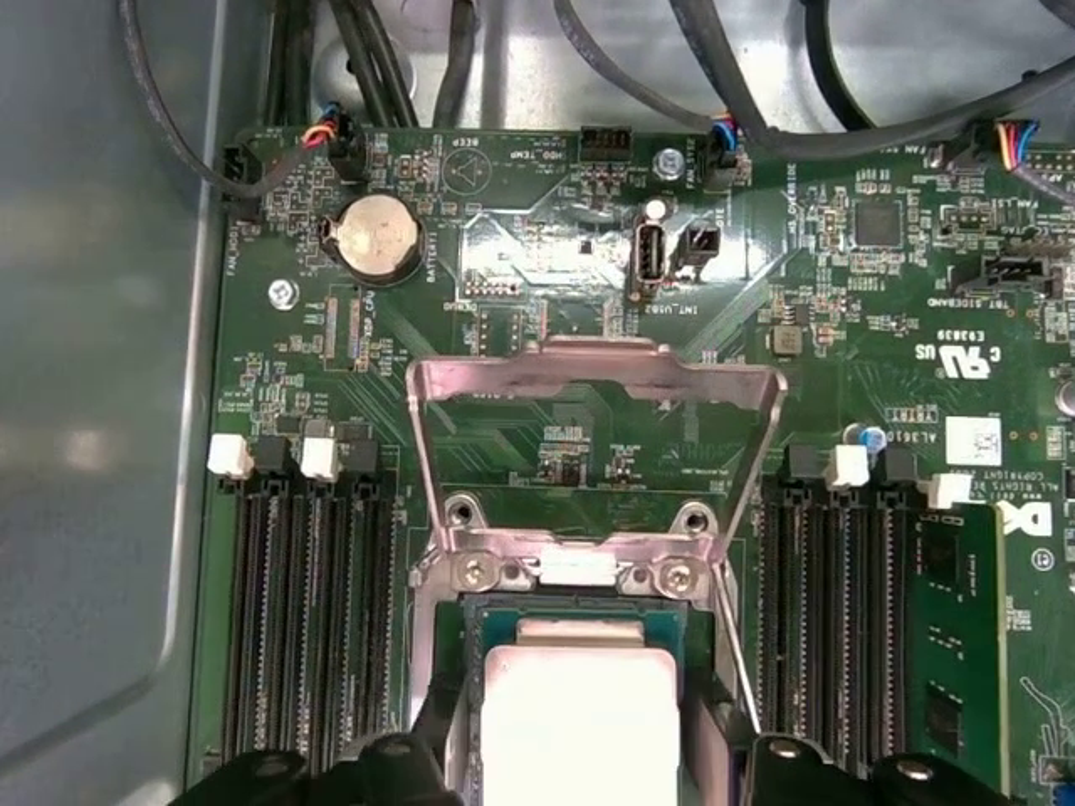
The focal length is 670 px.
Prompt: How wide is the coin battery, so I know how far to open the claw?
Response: I'd put it at 2.2 cm.

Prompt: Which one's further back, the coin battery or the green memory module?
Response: The more distant is the coin battery.

